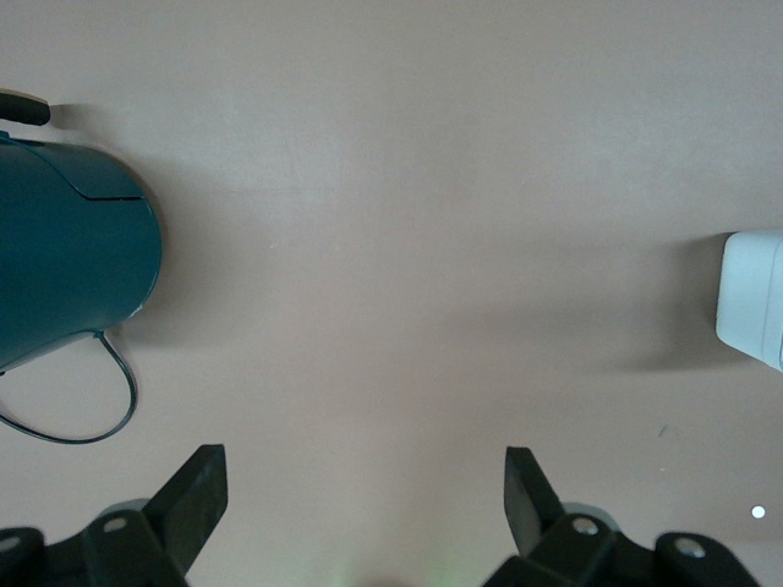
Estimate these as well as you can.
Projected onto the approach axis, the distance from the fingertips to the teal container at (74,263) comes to 27.3cm.
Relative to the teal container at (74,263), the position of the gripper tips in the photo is lower.
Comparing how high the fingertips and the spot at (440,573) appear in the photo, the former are higher.
